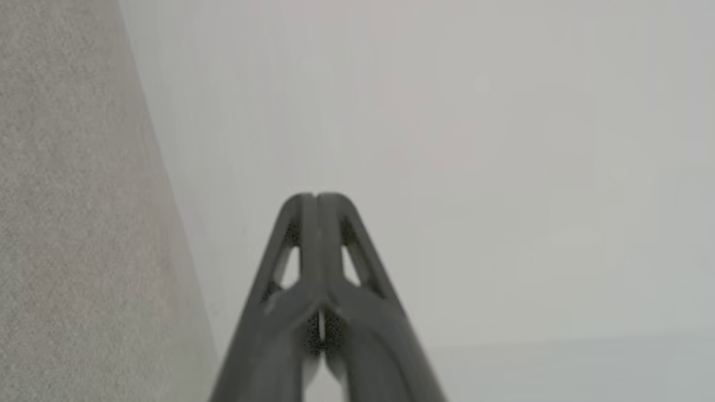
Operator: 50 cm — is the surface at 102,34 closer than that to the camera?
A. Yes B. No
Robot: A
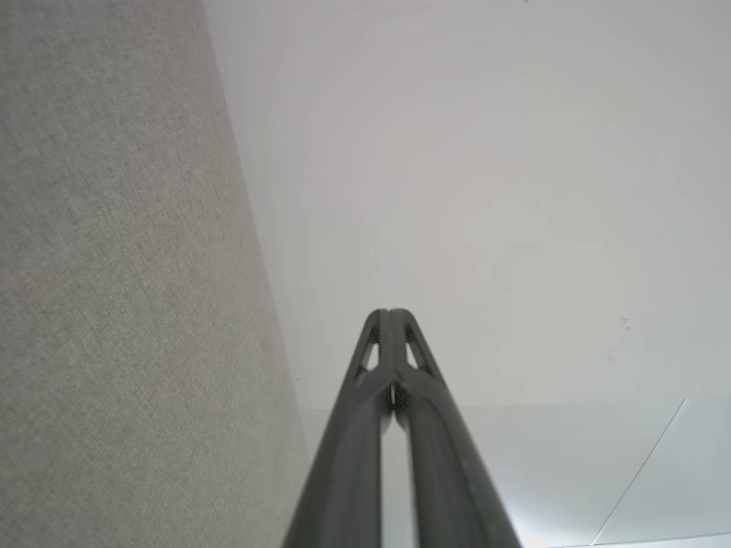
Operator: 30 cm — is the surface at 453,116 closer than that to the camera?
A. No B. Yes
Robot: A
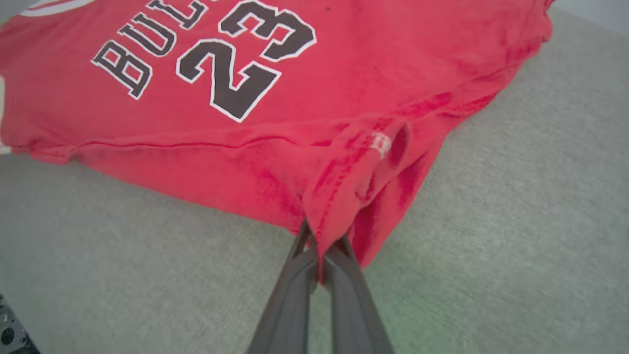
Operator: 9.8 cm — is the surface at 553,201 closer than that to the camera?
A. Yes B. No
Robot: B
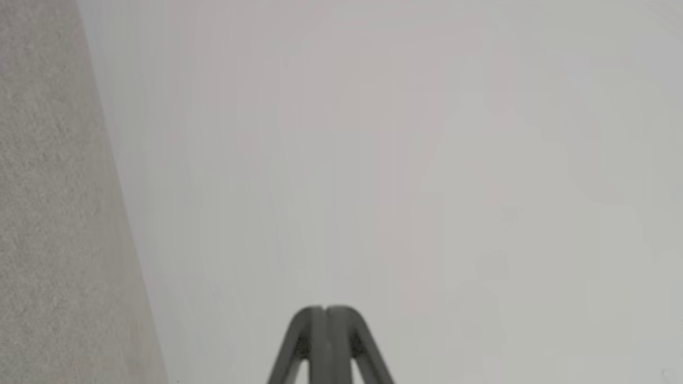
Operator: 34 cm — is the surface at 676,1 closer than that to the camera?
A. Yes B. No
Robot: B
